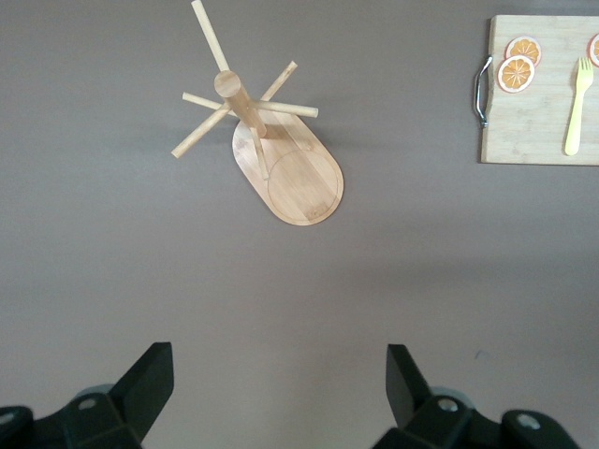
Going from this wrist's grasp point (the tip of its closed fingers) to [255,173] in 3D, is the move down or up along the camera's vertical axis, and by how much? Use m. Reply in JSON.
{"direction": "up", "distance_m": 0.156}

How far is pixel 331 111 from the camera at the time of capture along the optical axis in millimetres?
616

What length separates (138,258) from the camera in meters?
0.638

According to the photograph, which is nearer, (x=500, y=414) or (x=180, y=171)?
(x=180, y=171)

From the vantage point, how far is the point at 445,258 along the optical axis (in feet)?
2.126

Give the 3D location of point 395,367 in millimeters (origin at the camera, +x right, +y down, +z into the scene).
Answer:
(35, 52, 135)

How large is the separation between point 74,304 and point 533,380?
33.83 inches

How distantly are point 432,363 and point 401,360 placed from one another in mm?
610

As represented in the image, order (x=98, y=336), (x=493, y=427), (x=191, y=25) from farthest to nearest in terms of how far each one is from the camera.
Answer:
(x=98, y=336), (x=191, y=25), (x=493, y=427)

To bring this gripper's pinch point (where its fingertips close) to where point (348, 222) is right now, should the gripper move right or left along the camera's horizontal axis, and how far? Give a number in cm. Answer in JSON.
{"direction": "right", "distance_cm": 9.1}

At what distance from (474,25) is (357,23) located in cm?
19.7

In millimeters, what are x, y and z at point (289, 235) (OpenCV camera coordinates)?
(-22, 12, 638)

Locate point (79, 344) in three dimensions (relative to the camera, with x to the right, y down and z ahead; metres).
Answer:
(-0.406, 0.212, 0.654)

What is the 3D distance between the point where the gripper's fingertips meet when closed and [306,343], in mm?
520

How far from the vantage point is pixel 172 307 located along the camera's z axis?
2.132 feet

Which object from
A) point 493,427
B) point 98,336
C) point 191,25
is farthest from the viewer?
point 98,336

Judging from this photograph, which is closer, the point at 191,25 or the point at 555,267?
the point at 191,25

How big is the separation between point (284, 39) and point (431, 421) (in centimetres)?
62.7

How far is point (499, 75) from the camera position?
23.38 inches

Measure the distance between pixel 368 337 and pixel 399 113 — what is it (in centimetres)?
40.0

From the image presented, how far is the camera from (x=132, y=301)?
25.47 inches

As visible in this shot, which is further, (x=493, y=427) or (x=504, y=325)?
(x=504, y=325)

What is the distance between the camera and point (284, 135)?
0.609 meters

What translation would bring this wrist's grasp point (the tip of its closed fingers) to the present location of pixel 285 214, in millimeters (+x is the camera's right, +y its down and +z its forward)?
(-18, -86, 461)

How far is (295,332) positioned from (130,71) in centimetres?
53.2

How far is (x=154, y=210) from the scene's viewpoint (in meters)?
0.629

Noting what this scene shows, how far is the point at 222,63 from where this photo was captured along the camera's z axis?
0.358 metres
